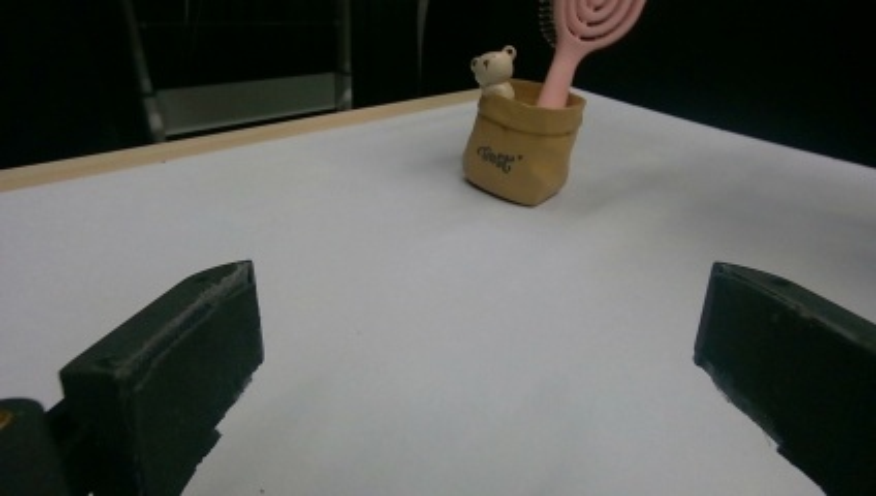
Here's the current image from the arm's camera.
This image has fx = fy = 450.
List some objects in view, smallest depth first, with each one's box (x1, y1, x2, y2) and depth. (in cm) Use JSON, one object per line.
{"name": "white bear figurine", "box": [471, 45, 517, 99], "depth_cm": 31.6}
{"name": "brown fabric pouch", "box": [463, 81, 585, 207], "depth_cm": 32.3}

